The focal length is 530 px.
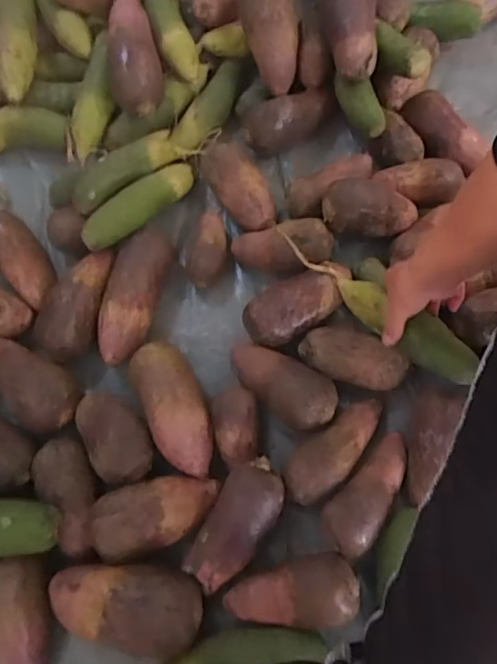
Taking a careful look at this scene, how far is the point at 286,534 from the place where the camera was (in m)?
0.64

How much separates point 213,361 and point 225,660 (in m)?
0.34

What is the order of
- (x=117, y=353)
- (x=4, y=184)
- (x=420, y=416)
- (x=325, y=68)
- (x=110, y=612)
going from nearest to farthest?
(x=110, y=612) → (x=420, y=416) → (x=117, y=353) → (x=325, y=68) → (x=4, y=184)

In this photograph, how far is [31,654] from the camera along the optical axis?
58.7 centimetres

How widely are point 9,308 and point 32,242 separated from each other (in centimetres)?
10.0

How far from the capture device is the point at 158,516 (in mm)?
582

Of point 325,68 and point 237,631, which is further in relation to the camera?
point 325,68

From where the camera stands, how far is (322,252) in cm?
68.4

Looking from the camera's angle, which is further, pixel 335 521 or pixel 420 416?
pixel 420 416

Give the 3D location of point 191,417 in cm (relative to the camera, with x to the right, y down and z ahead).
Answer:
(-6.5, 9.8, 62.0)

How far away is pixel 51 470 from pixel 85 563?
110 mm

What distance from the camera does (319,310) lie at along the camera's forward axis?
0.66m

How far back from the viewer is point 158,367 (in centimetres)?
64.0

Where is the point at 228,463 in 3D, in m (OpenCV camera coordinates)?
(-0.023, 0.155, 0.635)

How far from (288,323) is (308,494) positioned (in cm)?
20.4

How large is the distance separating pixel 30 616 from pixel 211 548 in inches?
8.07

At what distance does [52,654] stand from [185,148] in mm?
670

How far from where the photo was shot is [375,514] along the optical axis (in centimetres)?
56.8

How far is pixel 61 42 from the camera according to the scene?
2.843 ft

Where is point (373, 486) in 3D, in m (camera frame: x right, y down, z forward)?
(0.141, 0.172, 0.589)

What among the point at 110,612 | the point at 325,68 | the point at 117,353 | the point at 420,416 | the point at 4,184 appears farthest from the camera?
the point at 4,184

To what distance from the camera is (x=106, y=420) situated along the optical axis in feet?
2.10

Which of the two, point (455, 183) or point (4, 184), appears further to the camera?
point (4, 184)
